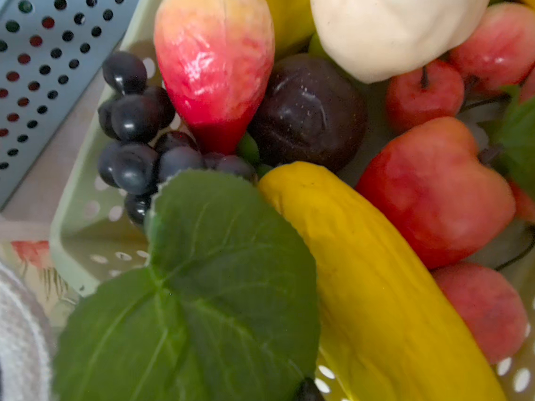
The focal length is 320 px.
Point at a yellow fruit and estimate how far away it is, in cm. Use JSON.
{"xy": [400, 350], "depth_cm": 9.8}
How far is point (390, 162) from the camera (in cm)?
13.4
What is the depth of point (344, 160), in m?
0.15
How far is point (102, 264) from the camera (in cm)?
15.6
